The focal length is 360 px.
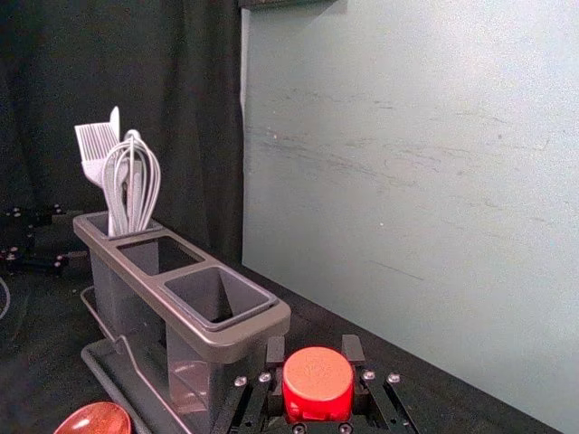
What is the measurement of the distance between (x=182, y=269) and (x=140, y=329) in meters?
0.124

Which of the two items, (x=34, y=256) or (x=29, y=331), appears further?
(x=29, y=331)

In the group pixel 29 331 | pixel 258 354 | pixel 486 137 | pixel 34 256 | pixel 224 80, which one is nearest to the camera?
pixel 258 354

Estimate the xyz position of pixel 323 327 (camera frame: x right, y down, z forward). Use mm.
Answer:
(46, 147, 476)

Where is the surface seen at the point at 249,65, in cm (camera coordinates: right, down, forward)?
(-10.1, -39.1, 90.9)

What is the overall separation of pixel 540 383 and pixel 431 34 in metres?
0.642

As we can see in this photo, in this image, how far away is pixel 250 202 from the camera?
3.321ft

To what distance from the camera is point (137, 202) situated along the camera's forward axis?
1.055ft

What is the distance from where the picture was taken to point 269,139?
0.918 meters

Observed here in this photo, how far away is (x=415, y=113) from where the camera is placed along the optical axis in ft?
2.179

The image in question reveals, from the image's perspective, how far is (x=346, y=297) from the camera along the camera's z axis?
86.3 centimetres

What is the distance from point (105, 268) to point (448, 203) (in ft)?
1.902

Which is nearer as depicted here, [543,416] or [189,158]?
[543,416]

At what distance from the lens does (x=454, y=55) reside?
0.601 meters

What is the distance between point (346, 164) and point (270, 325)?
0.622 m

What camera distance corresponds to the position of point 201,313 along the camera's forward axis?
0.258 meters

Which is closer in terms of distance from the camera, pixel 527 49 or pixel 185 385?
pixel 185 385

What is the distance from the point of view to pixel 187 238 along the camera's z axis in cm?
72.3

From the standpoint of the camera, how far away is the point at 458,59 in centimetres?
59.9

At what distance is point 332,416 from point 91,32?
859 mm

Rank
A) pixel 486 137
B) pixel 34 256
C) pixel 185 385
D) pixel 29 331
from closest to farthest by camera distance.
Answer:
pixel 185 385 < pixel 34 256 < pixel 29 331 < pixel 486 137

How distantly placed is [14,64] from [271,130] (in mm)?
535

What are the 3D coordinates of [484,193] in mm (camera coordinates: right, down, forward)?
(341, -43, 617)
